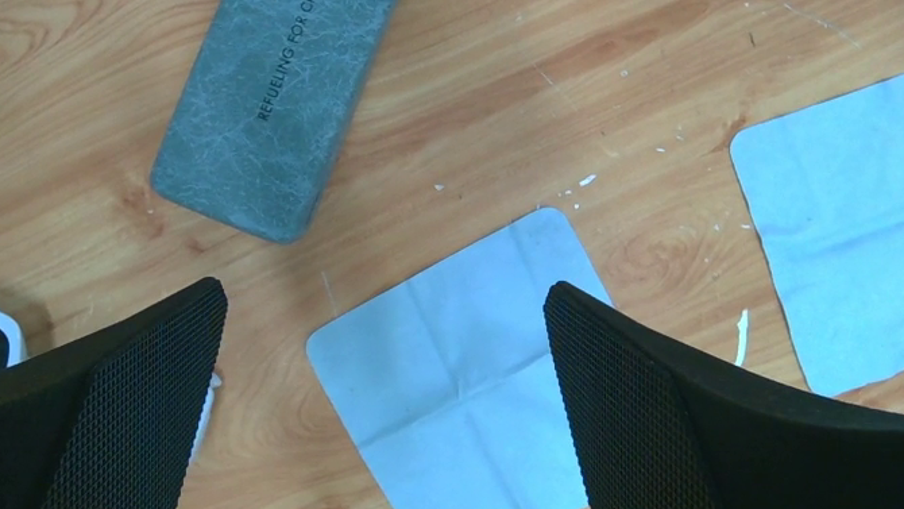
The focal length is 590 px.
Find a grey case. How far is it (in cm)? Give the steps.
Pixel: (265, 111)
Edges: (215, 14), (365, 74)
Span in pixels = sqrt((365 - 215)^2 + (74 - 14)^2) = 162 px
Physical span ≈ 6.6 cm
Depth = focal length * physical span / span in pixels = 590 * 6.6 / 162 = 24.0 cm
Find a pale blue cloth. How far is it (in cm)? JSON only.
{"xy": [839, 165], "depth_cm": 27.6}
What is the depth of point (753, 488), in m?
0.065
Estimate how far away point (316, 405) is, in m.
0.270
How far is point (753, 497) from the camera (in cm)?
6.5
